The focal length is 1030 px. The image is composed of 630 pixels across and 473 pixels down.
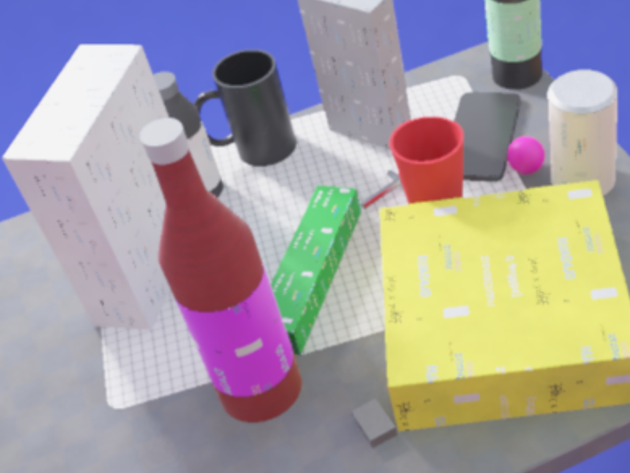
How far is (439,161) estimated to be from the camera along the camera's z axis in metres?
0.965

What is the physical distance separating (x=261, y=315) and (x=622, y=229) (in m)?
0.389

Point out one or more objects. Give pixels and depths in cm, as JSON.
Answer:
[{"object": "bottle", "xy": [221, 285], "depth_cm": 80.6}, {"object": "block", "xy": [374, 423], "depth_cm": 88.5}, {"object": "box", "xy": [99, 183], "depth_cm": 93.0}, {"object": "cup", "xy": [425, 148], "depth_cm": 103.5}]

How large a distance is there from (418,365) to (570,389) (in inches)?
5.12

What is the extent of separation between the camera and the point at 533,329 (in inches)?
33.67

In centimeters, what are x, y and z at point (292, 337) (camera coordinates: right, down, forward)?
(-2.0, 9.3, 95.5)

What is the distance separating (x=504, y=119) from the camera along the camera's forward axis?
1.148 metres

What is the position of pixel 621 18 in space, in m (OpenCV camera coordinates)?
(0.821, -0.588, 2.731)

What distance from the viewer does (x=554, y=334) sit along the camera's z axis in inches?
33.35

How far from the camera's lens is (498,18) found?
1137mm

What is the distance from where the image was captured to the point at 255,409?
0.912 metres

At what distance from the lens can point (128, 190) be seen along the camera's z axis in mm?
978

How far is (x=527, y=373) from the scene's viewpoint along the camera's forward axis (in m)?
0.830

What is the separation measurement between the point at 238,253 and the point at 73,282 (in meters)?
0.265

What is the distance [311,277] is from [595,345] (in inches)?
11.37
